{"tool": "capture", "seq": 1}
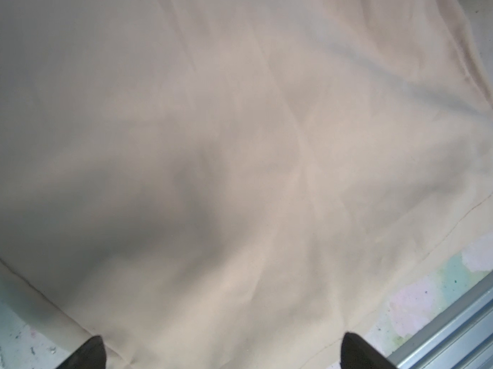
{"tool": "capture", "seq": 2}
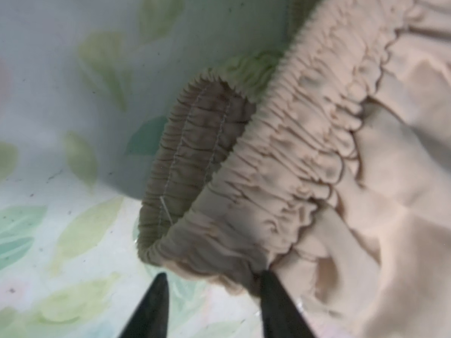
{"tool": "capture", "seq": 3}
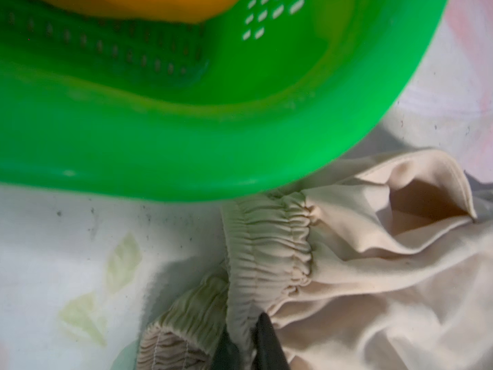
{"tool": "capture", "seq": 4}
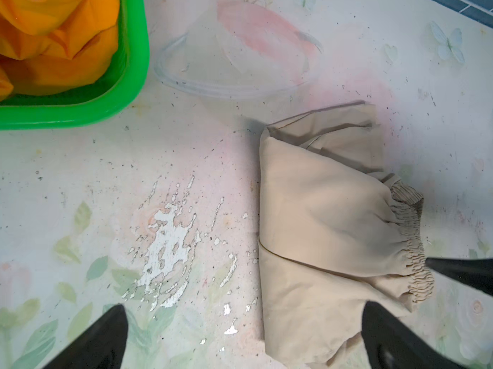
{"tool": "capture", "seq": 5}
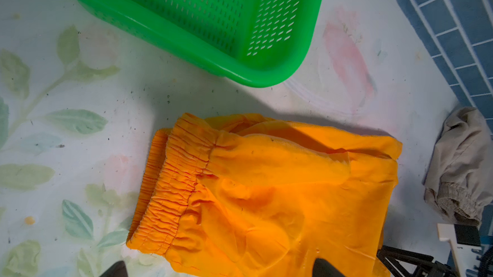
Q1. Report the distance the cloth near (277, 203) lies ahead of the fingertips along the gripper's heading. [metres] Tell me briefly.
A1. Approximately 0.150 meters.

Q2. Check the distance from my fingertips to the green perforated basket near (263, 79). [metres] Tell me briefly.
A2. About 0.152 meters from the green perforated basket near (263, 79).

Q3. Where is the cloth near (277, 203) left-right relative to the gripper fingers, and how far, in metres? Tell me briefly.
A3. 0.085 meters to the right, approximately.

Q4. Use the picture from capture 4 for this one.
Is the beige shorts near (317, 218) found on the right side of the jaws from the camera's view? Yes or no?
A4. yes

